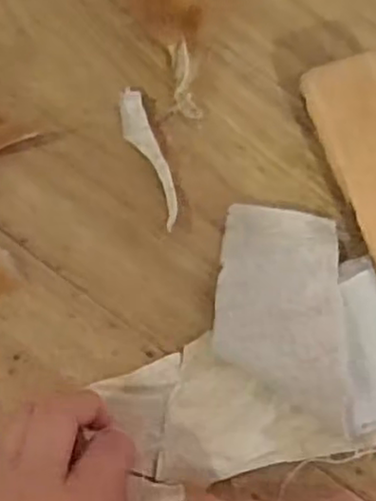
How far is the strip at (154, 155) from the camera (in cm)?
37.0
